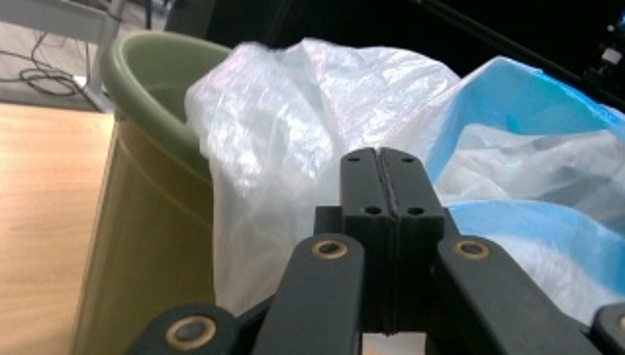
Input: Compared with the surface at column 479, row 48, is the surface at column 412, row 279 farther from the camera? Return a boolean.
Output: false
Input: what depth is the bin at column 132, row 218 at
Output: It's roughly 7.4 in from the lens.
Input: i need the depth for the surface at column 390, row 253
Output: About 3.4 in from the camera.
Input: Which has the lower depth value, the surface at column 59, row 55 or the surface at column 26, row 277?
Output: The surface at column 26, row 277 is nearer the lens.
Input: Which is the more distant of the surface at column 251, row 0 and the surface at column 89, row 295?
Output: The surface at column 251, row 0, I'd say.
